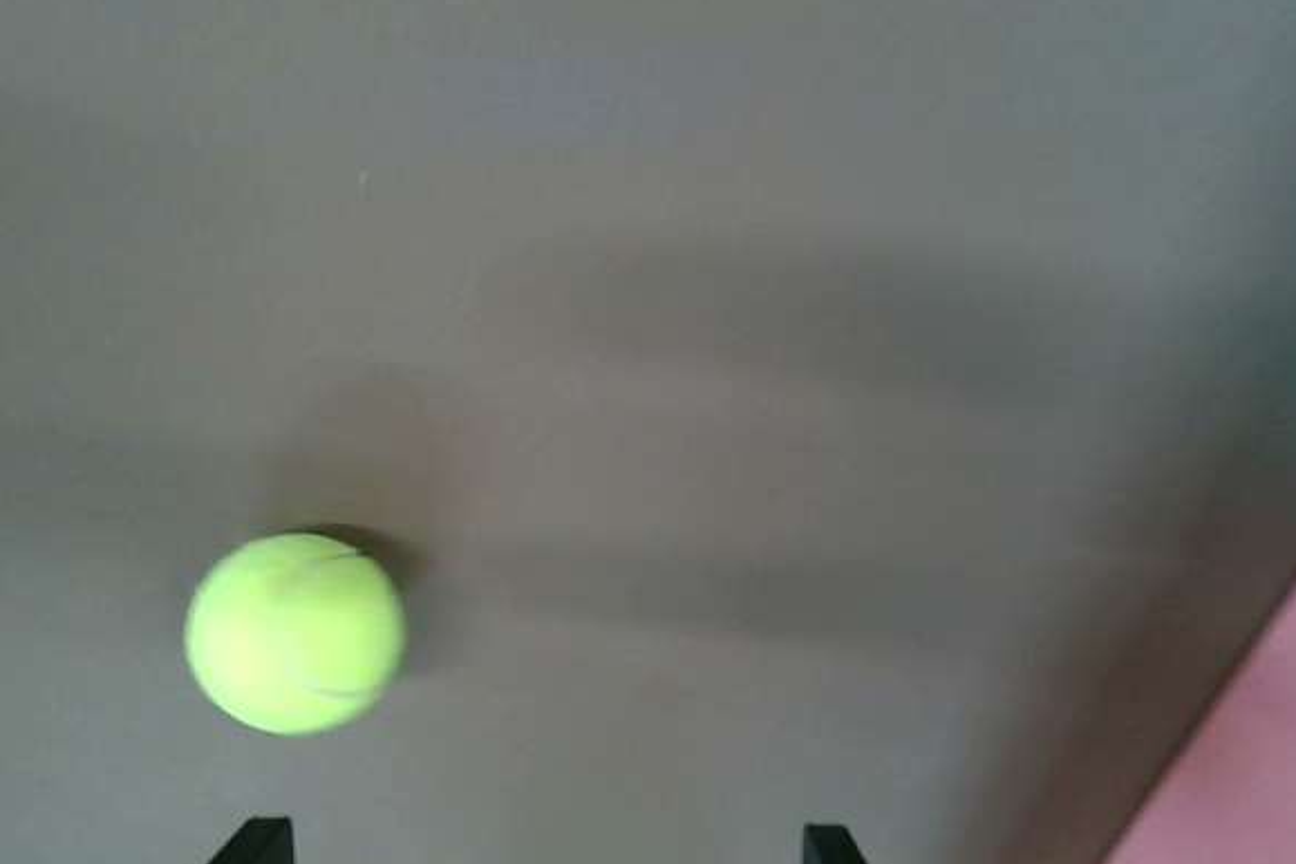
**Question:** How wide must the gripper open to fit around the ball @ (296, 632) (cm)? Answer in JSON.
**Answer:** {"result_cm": 7.0}

